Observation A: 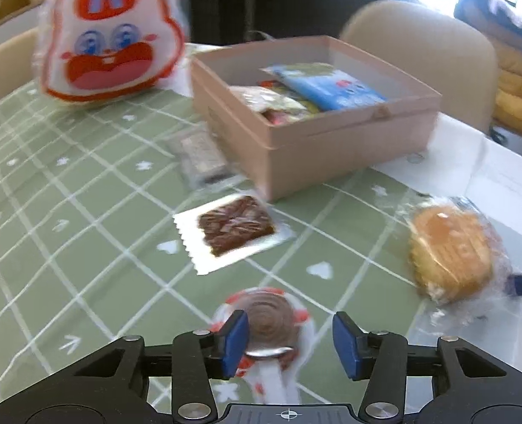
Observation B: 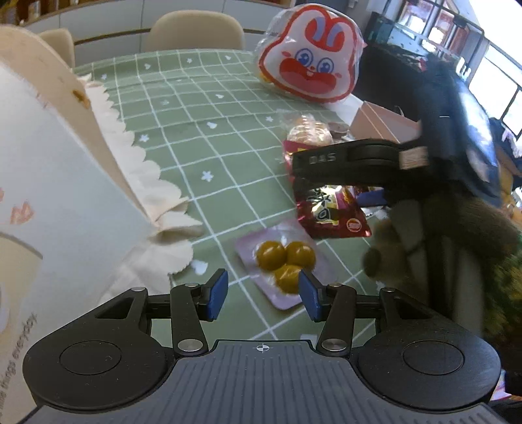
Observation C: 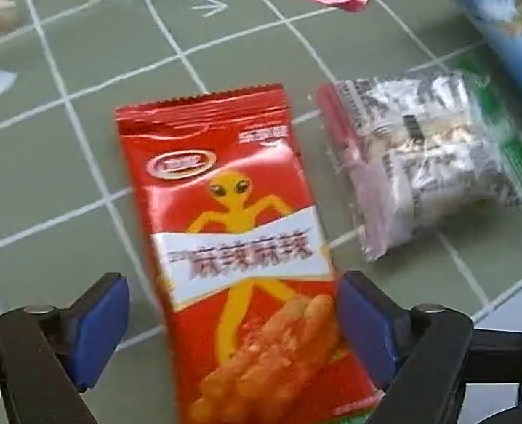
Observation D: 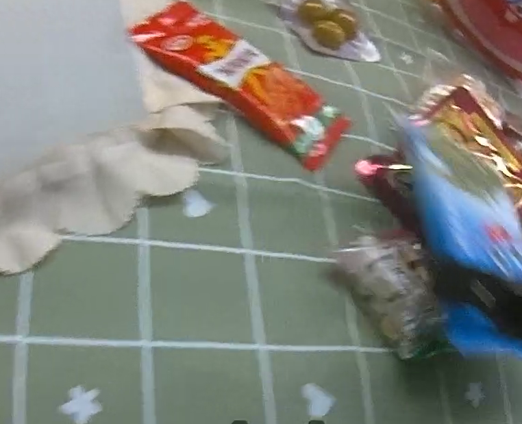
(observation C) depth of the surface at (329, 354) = 16.1cm
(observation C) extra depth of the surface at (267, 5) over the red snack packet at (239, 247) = 6.4cm
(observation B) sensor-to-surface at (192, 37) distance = 72.7cm
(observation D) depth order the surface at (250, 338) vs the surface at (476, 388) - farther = The surface at (476, 388)
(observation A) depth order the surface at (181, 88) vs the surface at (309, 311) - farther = The surface at (181, 88)
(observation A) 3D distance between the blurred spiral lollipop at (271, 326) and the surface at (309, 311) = 4.3cm
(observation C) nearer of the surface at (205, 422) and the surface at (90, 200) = The surface at (205, 422)
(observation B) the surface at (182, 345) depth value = 6.1cm
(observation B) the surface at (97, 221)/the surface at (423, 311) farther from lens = The surface at (97, 221)
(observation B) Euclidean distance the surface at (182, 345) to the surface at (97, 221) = 12.7cm
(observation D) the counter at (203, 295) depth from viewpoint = 22.0cm
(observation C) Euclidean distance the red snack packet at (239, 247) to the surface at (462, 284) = 8.1cm
